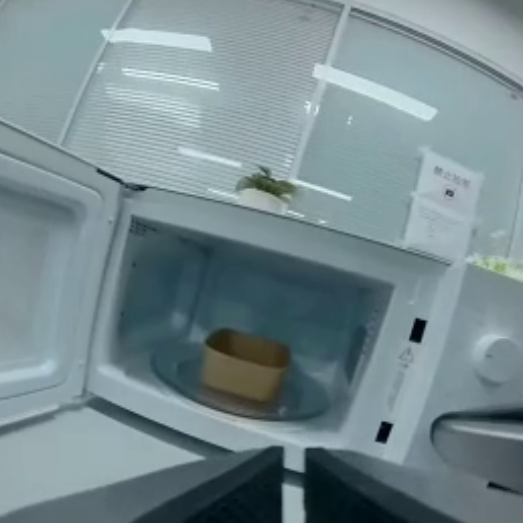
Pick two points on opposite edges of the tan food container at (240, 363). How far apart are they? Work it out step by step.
Physical span ≈ 9.8 cm
Edges: (204, 354), (284, 376)
Span in the image = sqrt((284 - 204)^2 + (376 - 354)^2) = 83 px
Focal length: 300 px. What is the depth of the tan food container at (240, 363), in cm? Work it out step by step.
Depth = focal length * physical span / span in the image = 300 * 9.8 / 83 = 35.4 cm
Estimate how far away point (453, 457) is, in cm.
14.6
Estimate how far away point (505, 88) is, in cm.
124.7
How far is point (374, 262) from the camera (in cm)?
27.3
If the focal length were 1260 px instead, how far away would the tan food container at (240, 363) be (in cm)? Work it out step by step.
Depth = focal length * physical span / span in the image = 1260 * 9.8 / 83 = 148.8 cm
